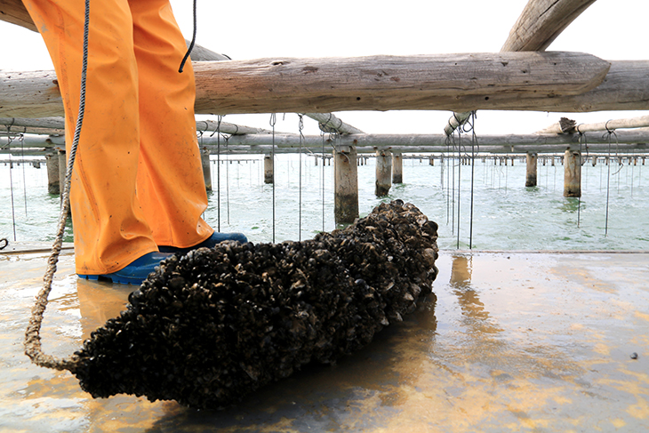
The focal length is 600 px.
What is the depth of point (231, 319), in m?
1.088
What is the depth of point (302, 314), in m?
1.124
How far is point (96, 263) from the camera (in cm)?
158.1
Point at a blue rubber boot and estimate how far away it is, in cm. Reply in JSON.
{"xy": [133, 269], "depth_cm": 154.5}
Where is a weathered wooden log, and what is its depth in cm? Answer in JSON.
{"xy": [390, 81], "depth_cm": 222.3}
